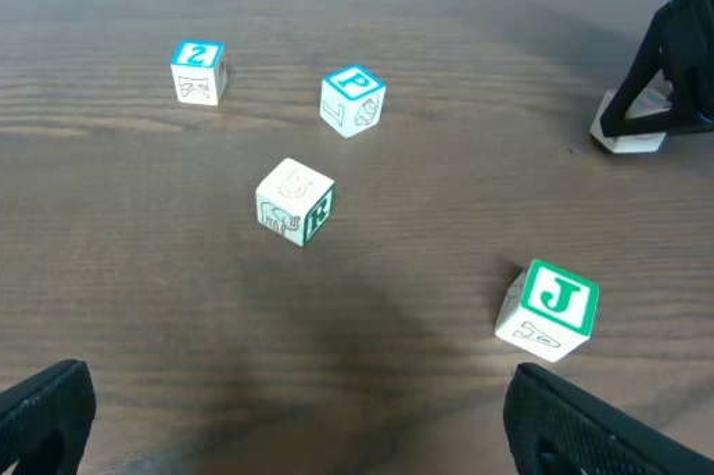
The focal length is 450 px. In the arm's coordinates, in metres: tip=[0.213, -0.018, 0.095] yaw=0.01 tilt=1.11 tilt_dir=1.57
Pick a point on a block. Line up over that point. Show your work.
Block: at (549, 306)
Spot straight below the gripper: (285, 471)
Error right in the image ≈ 0.113 m
Error up in the image ≈ 0.060 m
Image right, in the arm's axes = (cos(yaw), sin(yaw)) = (cos(0.01), sin(0.01)) = (1.000, 0.010)
Image up, in the arm's axes = (-sin(yaw), cos(yaw)) = (-0.010, 1.000)
Move = error right × image right + error up × image up = 0.113 × (1.000, 0.010) + 0.060 × (-0.010, 1.000) = (0.112, 0.061) m
New position = tip + move = (0.213, -0.018) + (0.112, 0.061) = (0.325, 0.043) m
Distance to move = √(0.112² + 0.061²) = 0.128 m
Lined up already (within 0.02 m)? 0.128 ≥ 0.02, so no
